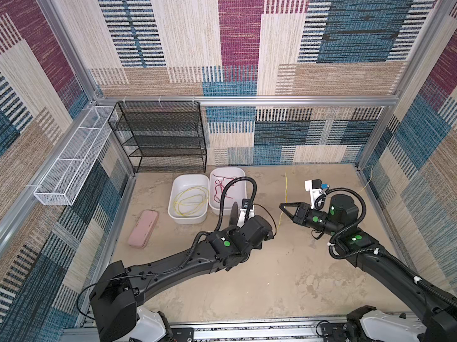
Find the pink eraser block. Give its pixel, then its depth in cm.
(140, 235), 95.5 cm
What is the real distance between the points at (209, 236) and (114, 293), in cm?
21.7
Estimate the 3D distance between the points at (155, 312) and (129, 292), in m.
0.275
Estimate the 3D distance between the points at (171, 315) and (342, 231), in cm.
60.8
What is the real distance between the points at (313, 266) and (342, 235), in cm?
32.4
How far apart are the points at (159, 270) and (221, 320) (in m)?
0.438
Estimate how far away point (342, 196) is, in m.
0.632
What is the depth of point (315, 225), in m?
0.683
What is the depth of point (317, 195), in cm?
71.8
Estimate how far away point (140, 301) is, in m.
0.433
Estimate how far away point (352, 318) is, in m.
0.681
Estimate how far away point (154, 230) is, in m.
1.002
